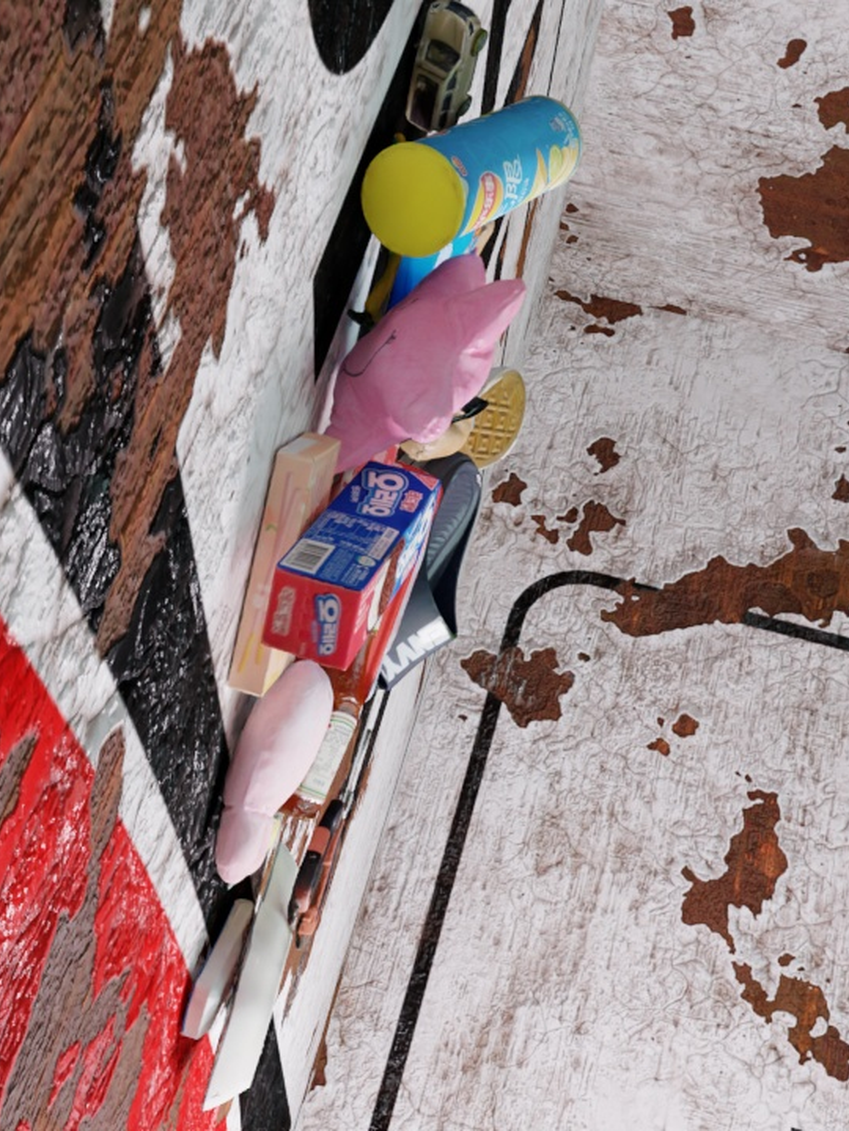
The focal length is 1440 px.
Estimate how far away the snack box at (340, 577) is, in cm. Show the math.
Edge pixels: (410, 469), (289, 654)
Actual size across the view ≈ 14.0 cm
Size in the image = √((410 - 289)² + (654 - 469)²) = 221 px
Distance from the camera = focal length · actual size / size in the image = 1440 · 14.0 / 221 = 91.2 cm
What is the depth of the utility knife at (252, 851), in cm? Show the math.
Edge pixels: (233, 808), (233, 885)
Actual size across the view ≈ 6.2 cm
Size in the image = 885 - 808 = 77 px
Distance from the camera = focal length · actual size / size in the image = 1440 · 6.2 / 77 = 115.9 cm
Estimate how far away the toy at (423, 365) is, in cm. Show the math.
Edge pixels: (507, 279), (335, 472)
Actual size across the view ≈ 17.2 cm
Size in the image = √((507 - 335)² + (472 - 279)²) = 259 px
Distance from the camera = focal length · actual size / size in the image = 1440 · 17.2 / 259 = 95.6 cm
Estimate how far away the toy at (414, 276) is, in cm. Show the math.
Edge pixels: (486, 224), (417, 458)
Actual size across the view ≈ 21.1 cm
Size in the image = √((486 - 417)² + (458 - 224)²) = 244 px
Distance from the camera = focal length · actual size / size in the image = 1440 · 21.1 / 244 = 124.5 cm
